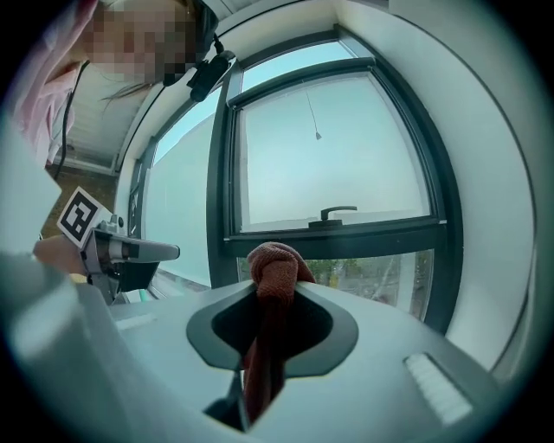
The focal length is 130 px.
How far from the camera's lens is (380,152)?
40.5 centimetres

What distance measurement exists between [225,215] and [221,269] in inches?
9.45

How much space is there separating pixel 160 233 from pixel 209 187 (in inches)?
38.72

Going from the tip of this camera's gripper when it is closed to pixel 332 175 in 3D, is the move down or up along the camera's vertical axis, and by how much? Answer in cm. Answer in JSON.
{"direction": "up", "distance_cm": 21.7}

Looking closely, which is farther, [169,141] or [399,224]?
[169,141]

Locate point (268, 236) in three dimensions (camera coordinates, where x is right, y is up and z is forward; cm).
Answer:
(-3.2, -7.1, 47.3)

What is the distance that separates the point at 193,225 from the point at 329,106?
1032 mm

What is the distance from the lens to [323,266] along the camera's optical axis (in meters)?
0.465

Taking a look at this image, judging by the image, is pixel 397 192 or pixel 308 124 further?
pixel 308 124

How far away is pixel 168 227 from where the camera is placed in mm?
947

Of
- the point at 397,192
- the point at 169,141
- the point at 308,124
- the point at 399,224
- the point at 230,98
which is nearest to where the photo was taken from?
the point at 399,224

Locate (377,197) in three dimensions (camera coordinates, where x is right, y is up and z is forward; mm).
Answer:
(367, 71, 408)

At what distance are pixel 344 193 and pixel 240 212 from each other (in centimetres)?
46.3

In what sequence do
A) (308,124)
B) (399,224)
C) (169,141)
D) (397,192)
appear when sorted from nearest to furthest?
1. (399,224)
2. (397,192)
3. (308,124)
4. (169,141)

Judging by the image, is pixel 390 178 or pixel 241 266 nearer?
pixel 390 178

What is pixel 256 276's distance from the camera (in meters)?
0.090

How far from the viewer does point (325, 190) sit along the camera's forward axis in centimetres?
48.4

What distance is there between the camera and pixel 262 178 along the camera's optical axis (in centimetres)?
59.6

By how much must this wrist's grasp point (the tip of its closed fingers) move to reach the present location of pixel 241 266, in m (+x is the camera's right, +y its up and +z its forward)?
(-0.173, -0.200, 0.522)

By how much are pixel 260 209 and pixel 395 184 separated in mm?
564

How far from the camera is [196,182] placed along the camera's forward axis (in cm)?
79.3

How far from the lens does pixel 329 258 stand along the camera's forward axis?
40.4 cm

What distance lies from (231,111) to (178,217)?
2.737ft

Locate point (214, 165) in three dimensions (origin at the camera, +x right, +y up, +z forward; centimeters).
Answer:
(-30.3, 24.7, 57.1)

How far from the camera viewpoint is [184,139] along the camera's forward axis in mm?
943

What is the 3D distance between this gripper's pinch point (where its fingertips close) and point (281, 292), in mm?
30

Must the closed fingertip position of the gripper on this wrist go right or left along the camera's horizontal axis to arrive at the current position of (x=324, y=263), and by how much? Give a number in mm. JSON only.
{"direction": "right", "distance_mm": 183}
